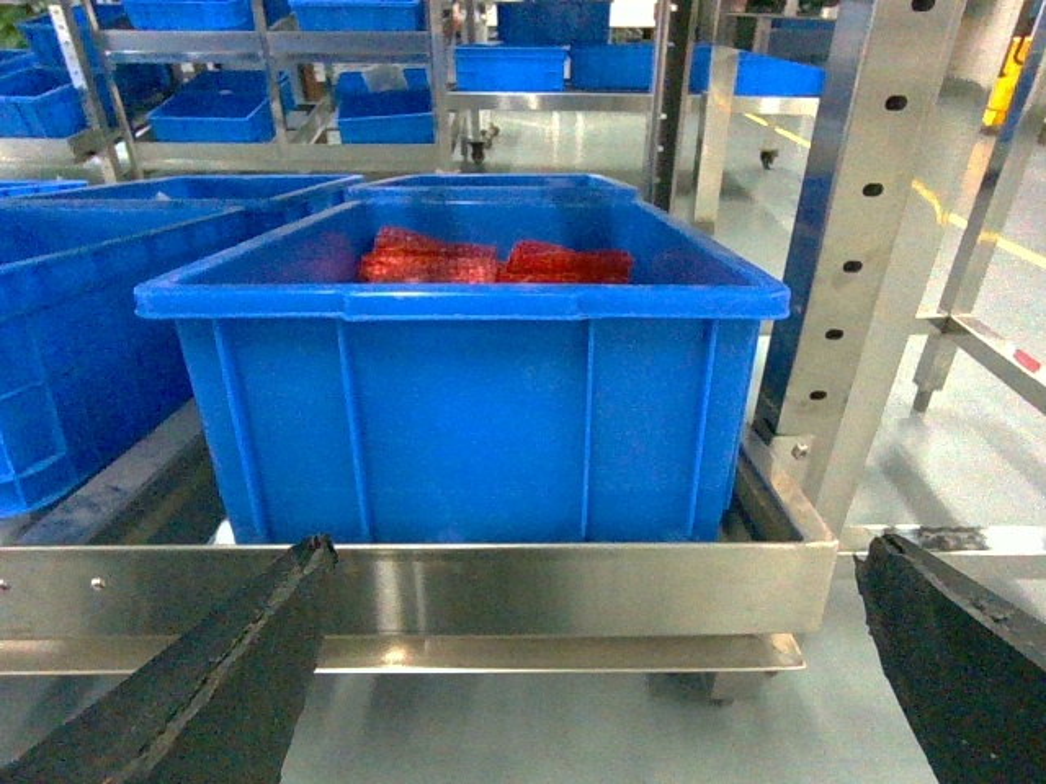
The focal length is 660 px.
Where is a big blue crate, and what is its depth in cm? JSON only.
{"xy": [397, 412], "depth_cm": 36.9}
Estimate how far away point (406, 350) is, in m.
0.353
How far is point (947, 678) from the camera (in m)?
0.083
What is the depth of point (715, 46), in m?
0.935
